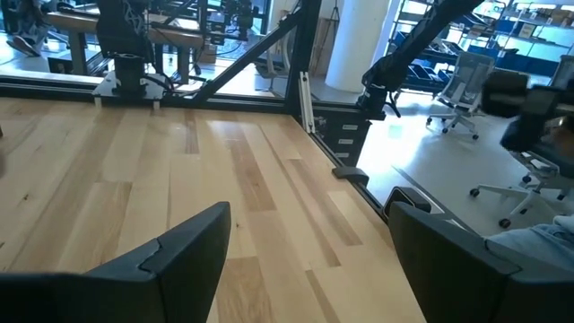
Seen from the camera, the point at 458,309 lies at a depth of 7 cm.
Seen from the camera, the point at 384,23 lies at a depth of 360 cm.
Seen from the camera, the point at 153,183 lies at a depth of 39 cm.
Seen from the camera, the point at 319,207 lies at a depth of 40 cm.
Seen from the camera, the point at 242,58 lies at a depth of 63 cm.
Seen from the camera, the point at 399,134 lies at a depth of 349 cm.
